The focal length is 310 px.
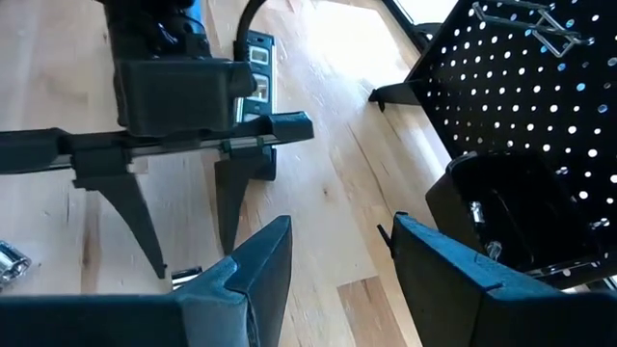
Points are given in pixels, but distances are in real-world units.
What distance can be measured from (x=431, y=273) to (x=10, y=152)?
191 millimetres

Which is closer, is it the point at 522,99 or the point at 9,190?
the point at 9,190

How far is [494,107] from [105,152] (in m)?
0.357

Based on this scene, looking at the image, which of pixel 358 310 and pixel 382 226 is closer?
pixel 358 310

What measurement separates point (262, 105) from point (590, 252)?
12.49 inches

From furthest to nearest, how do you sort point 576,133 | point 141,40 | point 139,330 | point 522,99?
point 522,99
point 576,133
point 141,40
point 139,330

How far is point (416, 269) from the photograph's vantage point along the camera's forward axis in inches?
3.29

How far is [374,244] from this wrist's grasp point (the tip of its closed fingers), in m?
0.198

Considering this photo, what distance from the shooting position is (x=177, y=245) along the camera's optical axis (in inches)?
9.19

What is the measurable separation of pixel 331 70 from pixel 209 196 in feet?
0.851

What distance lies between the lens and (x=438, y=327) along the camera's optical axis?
7.4 cm

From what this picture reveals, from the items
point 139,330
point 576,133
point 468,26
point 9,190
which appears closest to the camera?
point 139,330

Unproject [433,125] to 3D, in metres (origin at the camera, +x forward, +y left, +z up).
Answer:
(0.407, -0.155, 0.063)

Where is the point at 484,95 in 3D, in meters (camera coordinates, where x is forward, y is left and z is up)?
(0.347, -0.190, 0.087)

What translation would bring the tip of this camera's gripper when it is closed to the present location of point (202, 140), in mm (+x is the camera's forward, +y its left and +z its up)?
(95, 84, 41)

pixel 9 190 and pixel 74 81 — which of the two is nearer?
pixel 9 190

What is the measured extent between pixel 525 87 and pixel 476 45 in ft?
0.262

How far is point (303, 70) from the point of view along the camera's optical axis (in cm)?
41.1

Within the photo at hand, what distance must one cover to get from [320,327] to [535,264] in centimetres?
19.8

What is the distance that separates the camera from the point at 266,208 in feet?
0.908

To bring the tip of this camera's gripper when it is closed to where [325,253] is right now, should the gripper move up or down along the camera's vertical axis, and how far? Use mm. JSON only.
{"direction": "down", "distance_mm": 50}

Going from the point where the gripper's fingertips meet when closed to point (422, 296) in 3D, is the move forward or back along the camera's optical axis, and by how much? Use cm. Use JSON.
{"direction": "back", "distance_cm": 2.8}

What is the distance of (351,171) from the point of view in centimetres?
33.9

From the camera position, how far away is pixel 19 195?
21.5cm

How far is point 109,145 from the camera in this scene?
175 millimetres

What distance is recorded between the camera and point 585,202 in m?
0.262

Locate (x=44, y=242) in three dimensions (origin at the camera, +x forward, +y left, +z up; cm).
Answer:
(20.5, 17.9, -4.5)
